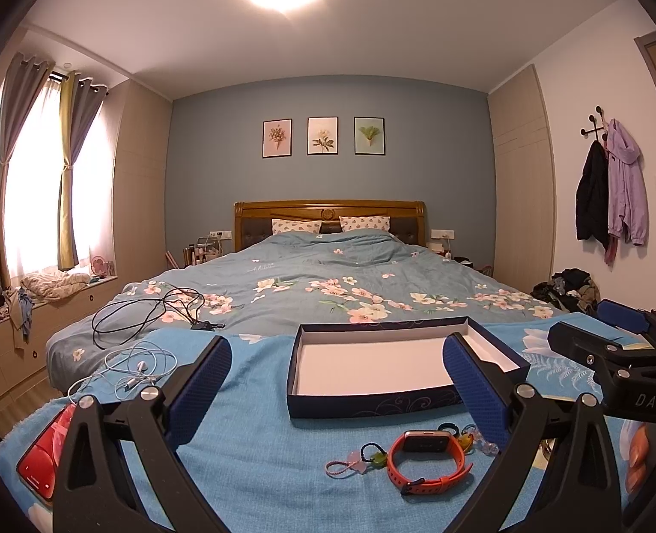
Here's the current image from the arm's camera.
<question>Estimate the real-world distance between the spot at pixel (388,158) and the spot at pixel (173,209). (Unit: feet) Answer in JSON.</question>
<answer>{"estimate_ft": 7.6}</answer>
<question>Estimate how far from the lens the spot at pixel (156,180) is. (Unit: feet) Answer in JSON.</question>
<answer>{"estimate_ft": 7.5}</answer>
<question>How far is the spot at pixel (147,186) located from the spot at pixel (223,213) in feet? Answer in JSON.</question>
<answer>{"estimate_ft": 3.0}</answer>
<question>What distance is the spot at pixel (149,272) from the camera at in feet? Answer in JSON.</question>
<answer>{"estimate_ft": 7.6}</answer>
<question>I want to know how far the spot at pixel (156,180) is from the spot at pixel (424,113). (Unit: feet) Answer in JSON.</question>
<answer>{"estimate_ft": 9.5}</answer>
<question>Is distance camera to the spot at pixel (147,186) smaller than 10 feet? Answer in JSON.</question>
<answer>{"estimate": true}</answer>
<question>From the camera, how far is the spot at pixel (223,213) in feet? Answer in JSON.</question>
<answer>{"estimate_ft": 8.2}</answer>
